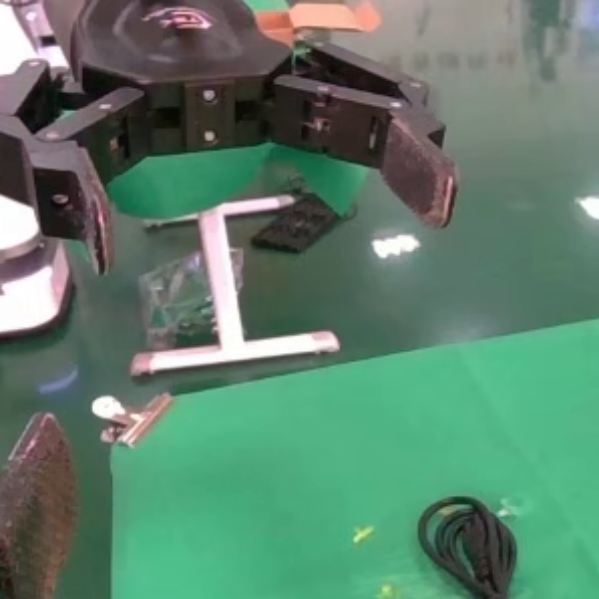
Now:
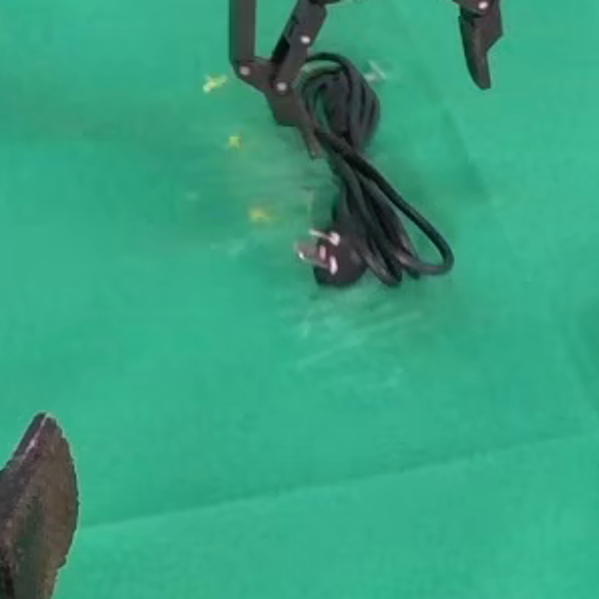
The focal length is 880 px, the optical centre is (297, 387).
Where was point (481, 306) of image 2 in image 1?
out of view
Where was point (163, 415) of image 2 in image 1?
out of view
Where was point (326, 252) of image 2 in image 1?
out of view
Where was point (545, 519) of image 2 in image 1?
out of view
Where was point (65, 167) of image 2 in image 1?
out of view
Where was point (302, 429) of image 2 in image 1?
out of view
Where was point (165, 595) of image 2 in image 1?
out of view
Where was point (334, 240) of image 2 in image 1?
out of view
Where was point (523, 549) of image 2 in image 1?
out of view
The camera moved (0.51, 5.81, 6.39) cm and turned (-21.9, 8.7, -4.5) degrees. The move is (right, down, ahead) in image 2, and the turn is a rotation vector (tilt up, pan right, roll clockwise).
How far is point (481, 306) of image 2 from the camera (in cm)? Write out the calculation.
Match in image 1: out of view, so can't triangulate
Depth: about 49.4 cm
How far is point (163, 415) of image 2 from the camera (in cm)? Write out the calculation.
Match in image 1: out of view, so can't triangulate
Depth: about 43.3 cm
